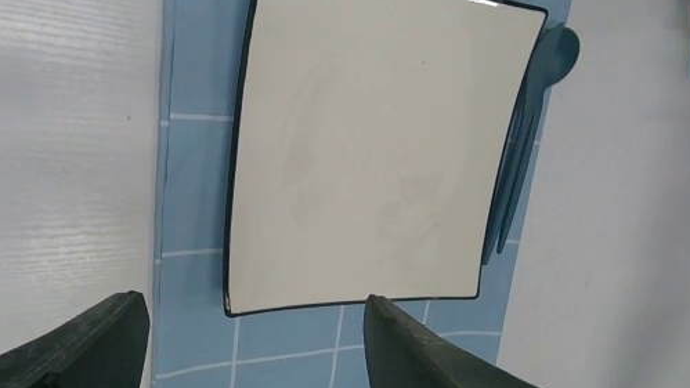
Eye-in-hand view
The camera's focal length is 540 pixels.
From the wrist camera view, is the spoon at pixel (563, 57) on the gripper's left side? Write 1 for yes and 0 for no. 0
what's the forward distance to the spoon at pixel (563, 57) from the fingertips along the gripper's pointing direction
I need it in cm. 27.8
